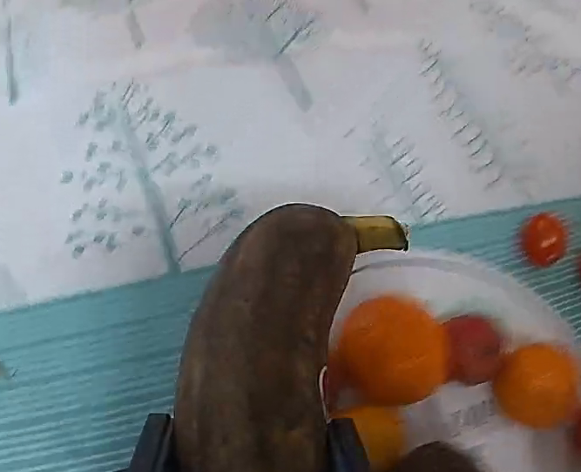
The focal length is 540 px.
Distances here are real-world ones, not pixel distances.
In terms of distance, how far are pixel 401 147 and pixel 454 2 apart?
0.665ft

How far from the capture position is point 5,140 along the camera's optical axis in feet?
0.847

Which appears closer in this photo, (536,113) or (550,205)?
(550,205)

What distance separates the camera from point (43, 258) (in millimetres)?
226

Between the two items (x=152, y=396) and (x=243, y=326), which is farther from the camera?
(x=152, y=396)

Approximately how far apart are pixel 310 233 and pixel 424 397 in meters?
0.111

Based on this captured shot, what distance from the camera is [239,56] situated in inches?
12.62

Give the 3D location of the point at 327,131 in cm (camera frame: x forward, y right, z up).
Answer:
(29.8, 2.1, 5.9)

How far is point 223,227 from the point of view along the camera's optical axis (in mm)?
251

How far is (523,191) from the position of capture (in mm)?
305

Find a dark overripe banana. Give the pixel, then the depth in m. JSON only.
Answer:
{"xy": [267, 448], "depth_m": 0.094}

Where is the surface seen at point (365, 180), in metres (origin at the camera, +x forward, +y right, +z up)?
(0.283, 0.040, 0.030)

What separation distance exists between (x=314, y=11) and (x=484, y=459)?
1.006ft

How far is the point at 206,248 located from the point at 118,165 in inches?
2.63

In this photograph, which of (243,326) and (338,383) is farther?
(338,383)

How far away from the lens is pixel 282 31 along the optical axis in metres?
0.342

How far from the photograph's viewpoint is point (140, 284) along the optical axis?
0.748 ft

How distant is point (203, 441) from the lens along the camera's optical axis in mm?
97
